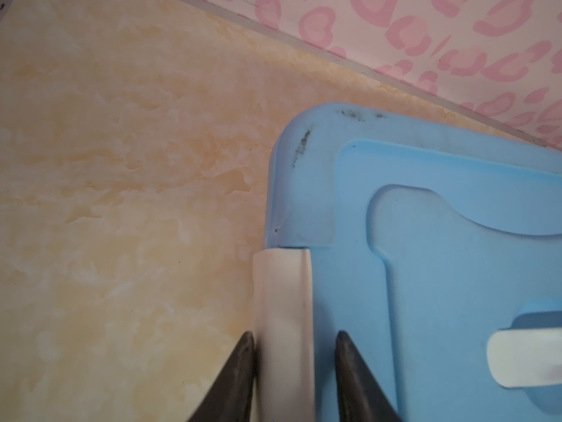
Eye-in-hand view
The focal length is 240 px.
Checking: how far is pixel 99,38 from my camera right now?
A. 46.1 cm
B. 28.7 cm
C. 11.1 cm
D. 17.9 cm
B
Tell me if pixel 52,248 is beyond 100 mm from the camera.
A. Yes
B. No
A
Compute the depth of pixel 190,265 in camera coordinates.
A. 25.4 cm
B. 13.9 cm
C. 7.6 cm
A
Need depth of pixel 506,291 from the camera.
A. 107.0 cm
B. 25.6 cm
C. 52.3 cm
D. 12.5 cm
D
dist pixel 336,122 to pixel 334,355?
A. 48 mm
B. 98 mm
B
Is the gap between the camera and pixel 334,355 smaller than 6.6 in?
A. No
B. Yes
B
